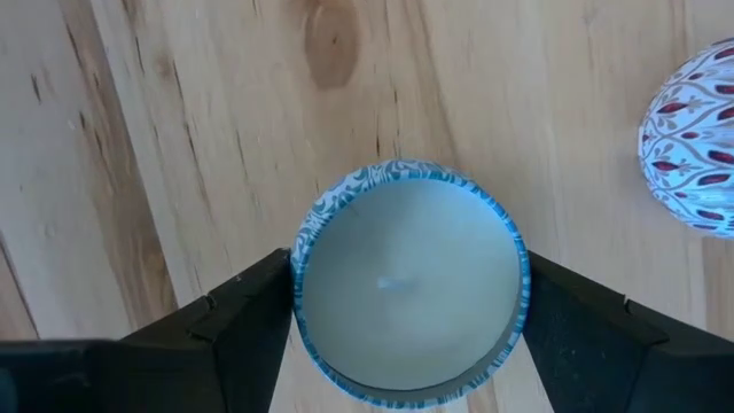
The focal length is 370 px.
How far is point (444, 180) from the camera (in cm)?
9.3
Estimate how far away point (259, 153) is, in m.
0.12
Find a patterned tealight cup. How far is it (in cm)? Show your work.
Location: (411, 265)
Edges: (294, 284), (529, 284)
Size in the image = 529 − 294 = 235 px
True size ≈ 5.9 cm
Depth = focal length × true size ÷ size in the image = 370 × 5.9 ÷ 235 = 9.3 cm
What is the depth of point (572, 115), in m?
0.12
